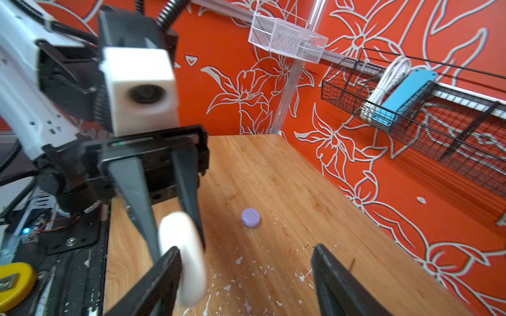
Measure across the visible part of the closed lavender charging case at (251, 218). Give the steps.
Physical size: about 4.8 cm
Edges: (245, 209), (256, 226)
Apparent size = sqrt((256 - 245)^2 + (226 - 209)^2) = 20 px
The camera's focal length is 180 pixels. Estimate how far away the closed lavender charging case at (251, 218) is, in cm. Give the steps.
Depth = focal length * physical size / apparent size = 180 * 4.8 / 20 = 43.2 cm
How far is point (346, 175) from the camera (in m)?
0.687
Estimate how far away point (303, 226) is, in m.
0.493
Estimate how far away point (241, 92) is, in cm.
78.5
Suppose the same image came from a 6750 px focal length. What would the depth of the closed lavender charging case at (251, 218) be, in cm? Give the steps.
Depth = focal length * physical size / apparent size = 6750 * 4.8 / 20 = 1620.0 cm
